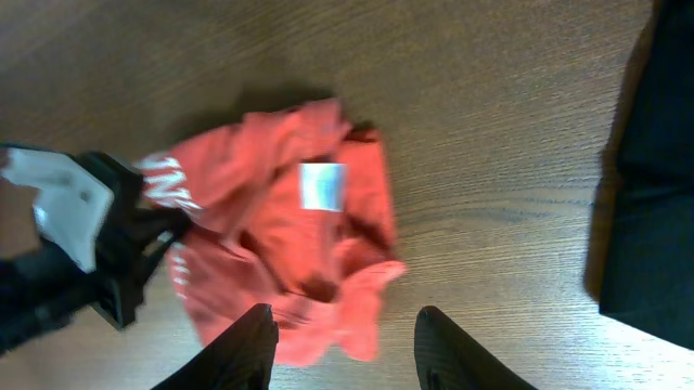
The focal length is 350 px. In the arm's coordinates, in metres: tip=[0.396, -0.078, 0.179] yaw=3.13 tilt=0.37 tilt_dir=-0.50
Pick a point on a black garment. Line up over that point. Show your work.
Black garment: at (646, 298)
Where the gripper would land: (426, 181)
Offset right in the image ≈ 0.141 m
Offset up in the image ≈ -0.057 m
Image right, in the arm's axes = (cos(yaw), sin(yaw)) = (cos(3.13), sin(3.13)) = (-1.000, 0.012)
Image up, in the arm's axes = (-sin(yaw), cos(yaw)) = (-0.012, -1.000)
Move = offset right × image right + offset up × image up = 0.141 × (-1.000, 0.012) + (-0.057) × (-0.012, -1.000) = (-0.140, 0.059) m
New position = tip + move = (0.396, -0.078) + (-0.140, 0.059) = (0.256, -0.019) m
Distance to move = √((-0.140)² + 0.059²) = 0.152 m
Lined up already (within 0.02 m)? 0.152 ≥ 0.02, so no
